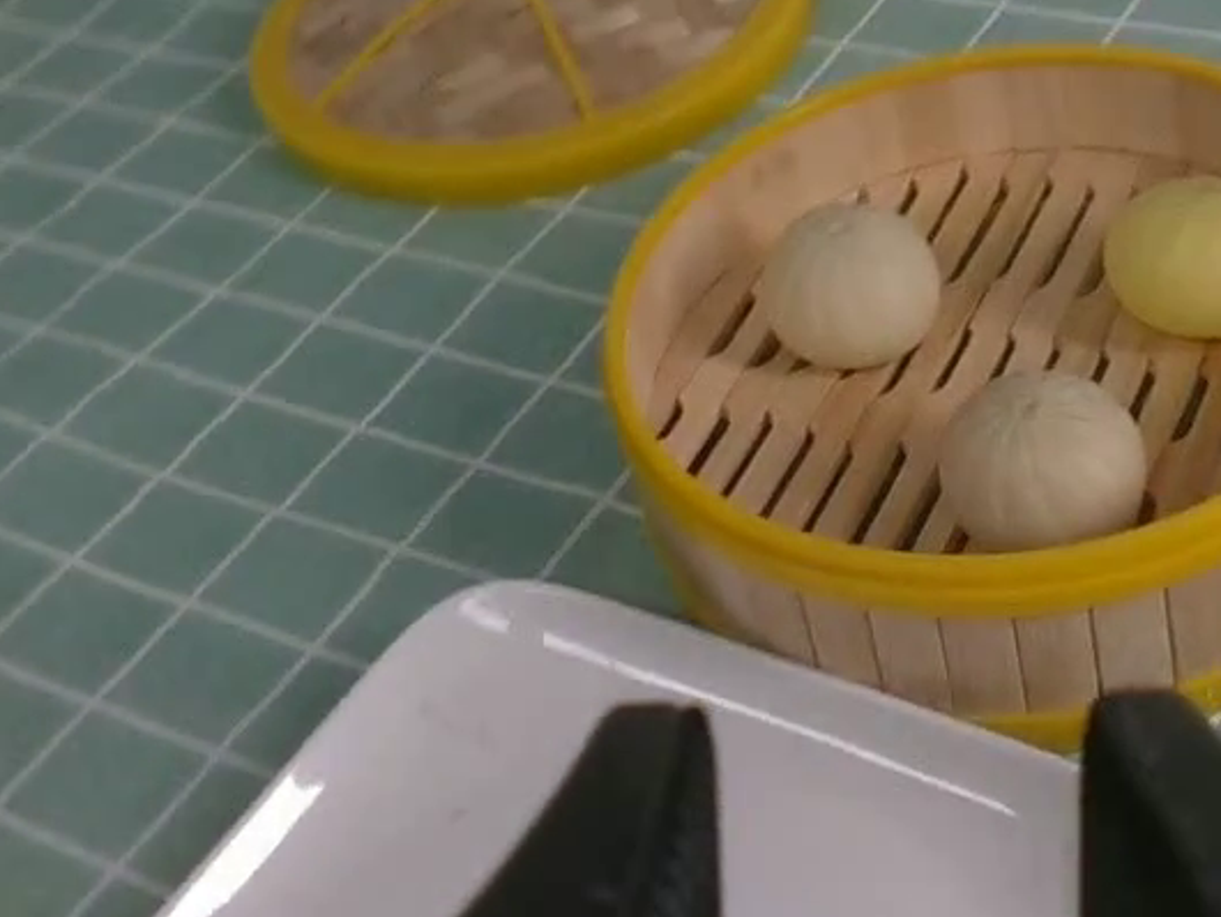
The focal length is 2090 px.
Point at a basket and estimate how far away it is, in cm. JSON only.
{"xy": [1005, 139], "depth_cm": 65.1}
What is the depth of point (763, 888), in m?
0.495
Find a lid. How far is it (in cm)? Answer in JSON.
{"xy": [554, 17], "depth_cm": 77.3}
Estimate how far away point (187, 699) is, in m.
0.586
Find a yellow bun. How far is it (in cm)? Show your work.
Location: (1199, 243)
Edge pixels: (1204, 176), (1204, 337)
Size in the image = 337 - 176 = 161 px
True size ≈ 4.5 cm
Distance from the camera = focal length × true size / size in the image = 2090 × 4.5 / 161 = 58.4 cm
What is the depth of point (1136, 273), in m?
0.574
